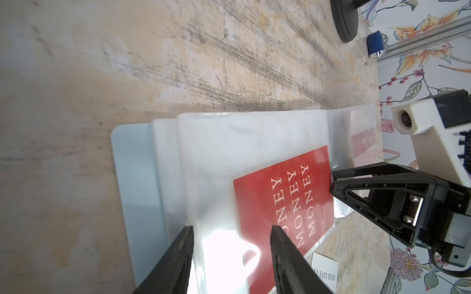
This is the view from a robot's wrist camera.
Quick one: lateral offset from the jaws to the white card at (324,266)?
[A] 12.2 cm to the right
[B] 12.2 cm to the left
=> [A]
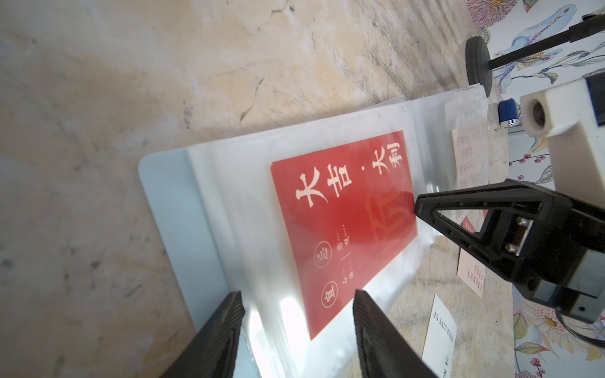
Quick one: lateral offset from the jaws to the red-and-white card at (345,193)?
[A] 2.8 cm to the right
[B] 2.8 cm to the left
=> [A]
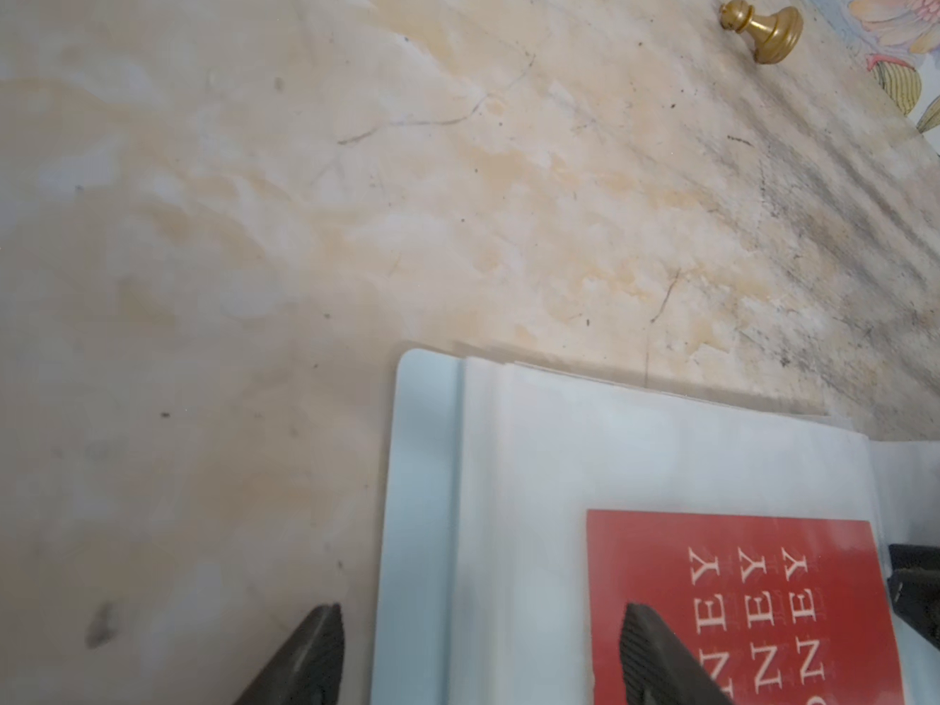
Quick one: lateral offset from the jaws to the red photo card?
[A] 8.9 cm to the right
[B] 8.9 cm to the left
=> [A]
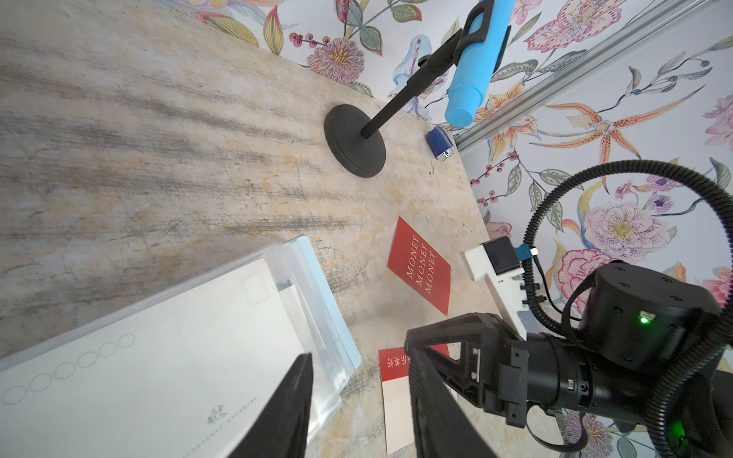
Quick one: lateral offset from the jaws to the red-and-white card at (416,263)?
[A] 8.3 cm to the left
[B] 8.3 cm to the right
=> [B]
